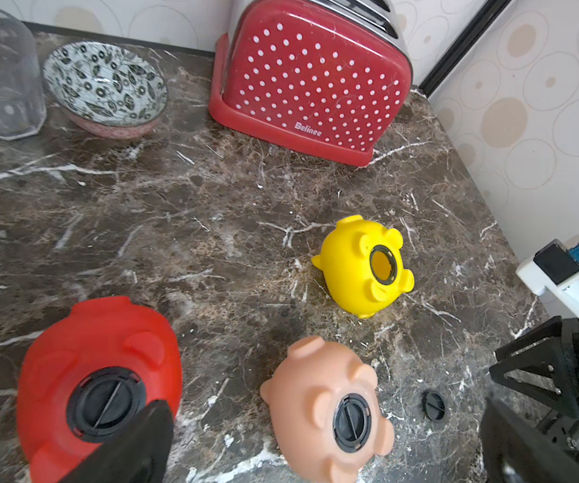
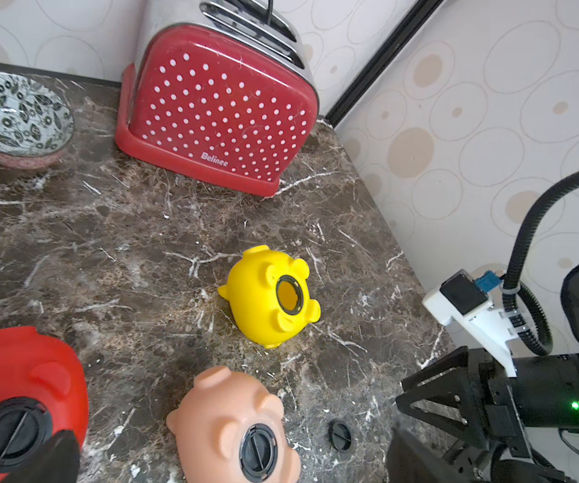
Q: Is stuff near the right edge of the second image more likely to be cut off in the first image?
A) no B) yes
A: B)
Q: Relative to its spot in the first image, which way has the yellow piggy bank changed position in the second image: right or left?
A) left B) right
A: A)
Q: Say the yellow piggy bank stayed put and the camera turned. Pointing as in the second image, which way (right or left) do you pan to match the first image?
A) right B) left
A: B)
